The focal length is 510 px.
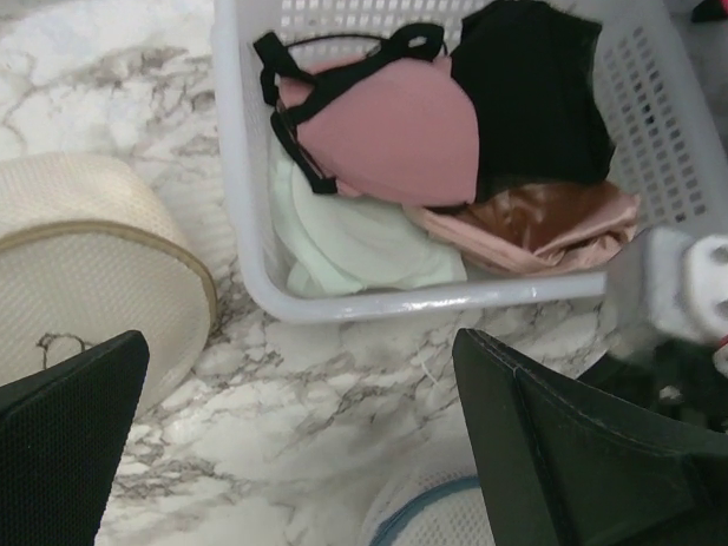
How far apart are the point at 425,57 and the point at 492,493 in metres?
0.36

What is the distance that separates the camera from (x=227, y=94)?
312 millimetres

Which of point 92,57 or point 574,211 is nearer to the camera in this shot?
point 574,211

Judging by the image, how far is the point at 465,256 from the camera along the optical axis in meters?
0.39

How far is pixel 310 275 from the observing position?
33.5 centimetres

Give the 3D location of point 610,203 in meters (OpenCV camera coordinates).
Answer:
(0.173, -0.049, 0.375)

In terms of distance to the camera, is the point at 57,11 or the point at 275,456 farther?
the point at 57,11

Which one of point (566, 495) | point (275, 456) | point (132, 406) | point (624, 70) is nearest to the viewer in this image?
point (566, 495)

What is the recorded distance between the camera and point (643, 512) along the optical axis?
66 millimetres

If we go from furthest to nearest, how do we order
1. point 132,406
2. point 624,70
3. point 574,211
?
1. point 624,70
2. point 574,211
3. point 132,406

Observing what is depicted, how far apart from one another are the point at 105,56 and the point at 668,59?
45.1 cm

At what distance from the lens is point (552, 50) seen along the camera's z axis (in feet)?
1.22

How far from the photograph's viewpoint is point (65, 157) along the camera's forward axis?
308 millimetres

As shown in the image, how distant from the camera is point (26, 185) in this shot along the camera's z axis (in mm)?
276

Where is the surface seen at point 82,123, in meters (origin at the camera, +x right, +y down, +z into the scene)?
(-0.227, -0.120, 0.392)

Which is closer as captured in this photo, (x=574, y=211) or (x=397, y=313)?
(x=397, y=313)

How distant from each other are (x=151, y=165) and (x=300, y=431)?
23.7cm

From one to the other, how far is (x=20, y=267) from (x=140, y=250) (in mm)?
60

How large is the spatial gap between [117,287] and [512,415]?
0.802ft

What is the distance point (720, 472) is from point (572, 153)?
35.6 cm

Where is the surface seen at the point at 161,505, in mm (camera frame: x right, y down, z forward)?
(-137, 157, 331)

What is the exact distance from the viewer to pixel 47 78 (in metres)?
0.40

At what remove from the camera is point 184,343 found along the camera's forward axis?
33.2cm
